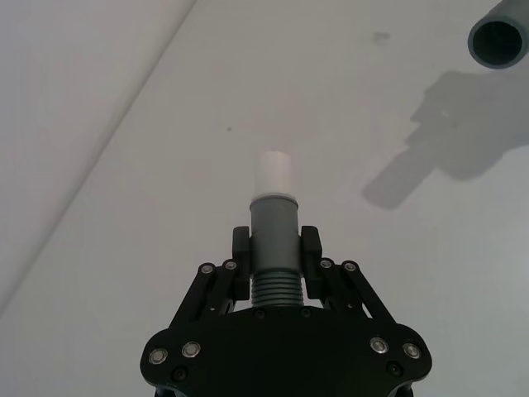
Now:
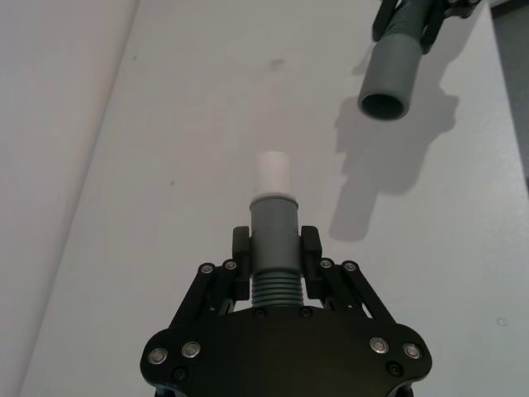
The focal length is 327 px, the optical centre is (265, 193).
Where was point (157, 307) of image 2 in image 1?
[174, 248]
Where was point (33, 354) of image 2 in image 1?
[33, 249]
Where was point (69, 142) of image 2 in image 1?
[130, 49]
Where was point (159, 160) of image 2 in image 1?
[220, 98]
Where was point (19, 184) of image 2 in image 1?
[70, 74]
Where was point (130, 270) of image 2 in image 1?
[156, 201]
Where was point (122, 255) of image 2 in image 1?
[152, 183]
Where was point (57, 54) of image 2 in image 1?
out of view
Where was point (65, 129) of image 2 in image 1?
[132, 34]
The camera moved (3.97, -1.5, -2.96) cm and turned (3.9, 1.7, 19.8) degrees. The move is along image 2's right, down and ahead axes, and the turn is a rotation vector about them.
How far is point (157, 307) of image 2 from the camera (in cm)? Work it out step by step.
Match in image 1: (174, 248)
Lens distortion: small
With the camera's turn undone = (174, 248) rotated by (-3.9, -1.7, -19.8) degrees = (191, 301)
Shift in x = 191 - 157 = 34 px
Pixels from centre = 191 - 265 = -74 px
Depth = (focal length × move right - pixels from centre × move ahead) / shift = (327 × 3.97 - (-74) × (-2.96)) / 34 = (1298.19 - 219.04) / 34 = 1079.15 / 34 = 31.7 cm
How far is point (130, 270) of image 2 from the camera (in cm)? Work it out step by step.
Match in image 1: (156, 201)
Lens distortion: small
With the camera's turn undone = (156, 201) rotated by (-3.9, -1.7, -19.8) degrees = (158, 262)
Shift in x = 158 - 130 = 28 px
Pixels from centre = 158 - 265 = -107 px
Depth = (focal length × move right - pixels from centre × move ahead) / shift = (327 × 3.97 - (-107) × (-2.96)) / 28 = (1298.19 - 316.72) / 28 = 981.47 / 28 = 35.1 cm
